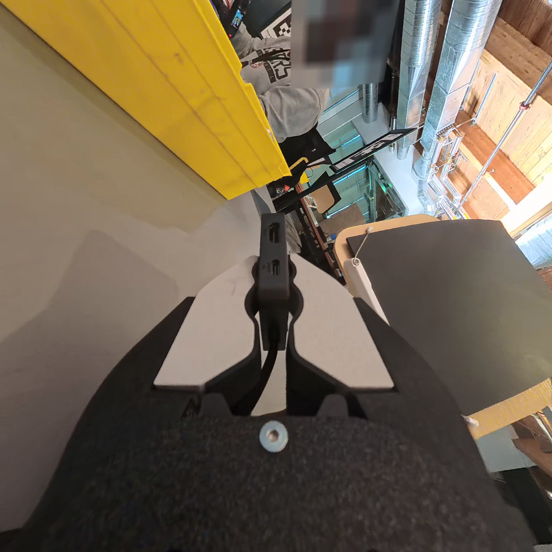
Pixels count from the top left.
1. What's the camera depth reading for the switch seen at (x=273, y=260)?
around 10.5 centimeters
2. distance camera point (x=119, y=101)
around 20.1 centimeters
3. Can you tell how far point (x=96, y=105) is from the camera?
around 18.0 centimeters
4. What's the camera depth reading for point (x=419, y=125)?
around 441.5 centimeters
